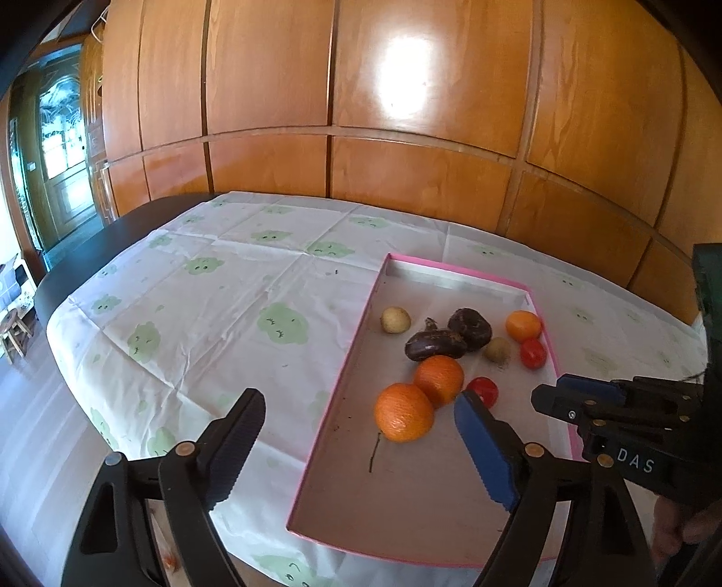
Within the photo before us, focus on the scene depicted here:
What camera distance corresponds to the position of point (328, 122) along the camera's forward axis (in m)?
0.48

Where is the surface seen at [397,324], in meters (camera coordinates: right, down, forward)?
(0.036, 0.010, 0.255)

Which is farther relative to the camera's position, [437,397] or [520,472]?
[437,397]

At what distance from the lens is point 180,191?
71.2cm

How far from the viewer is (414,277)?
1.111ft

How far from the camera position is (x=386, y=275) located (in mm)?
337

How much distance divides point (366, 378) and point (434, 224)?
376 mm

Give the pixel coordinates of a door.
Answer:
(59, 149)

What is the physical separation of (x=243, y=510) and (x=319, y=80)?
0.68m

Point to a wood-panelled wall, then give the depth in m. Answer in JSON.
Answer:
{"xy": [406, 136], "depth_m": 0.461}

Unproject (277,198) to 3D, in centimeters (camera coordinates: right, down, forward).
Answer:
(-18.5, -26.2, 57.2)

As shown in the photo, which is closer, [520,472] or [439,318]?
[520,472]

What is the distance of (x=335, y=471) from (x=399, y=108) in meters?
0.57

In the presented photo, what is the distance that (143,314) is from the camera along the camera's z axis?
273 mm

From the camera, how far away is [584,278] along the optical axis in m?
0.42

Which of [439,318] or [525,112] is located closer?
[439,318]

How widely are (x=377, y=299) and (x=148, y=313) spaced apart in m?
0.29

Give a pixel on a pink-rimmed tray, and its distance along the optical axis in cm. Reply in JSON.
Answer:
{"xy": [348, 361], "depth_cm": 20.9}

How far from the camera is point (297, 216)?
1.592 feet

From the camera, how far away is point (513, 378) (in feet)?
0.76
